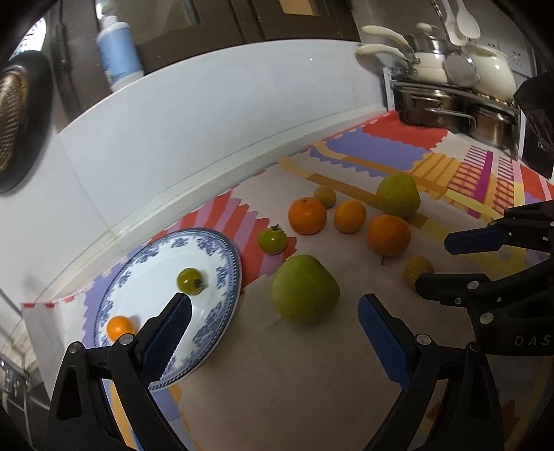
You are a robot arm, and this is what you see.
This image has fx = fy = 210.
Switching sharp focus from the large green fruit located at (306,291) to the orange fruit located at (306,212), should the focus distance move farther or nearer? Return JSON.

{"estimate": "farther"}

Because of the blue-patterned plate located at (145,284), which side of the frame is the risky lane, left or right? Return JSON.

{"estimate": "left"}

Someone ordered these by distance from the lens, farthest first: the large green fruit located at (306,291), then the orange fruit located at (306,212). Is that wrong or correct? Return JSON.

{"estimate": "wrong"}

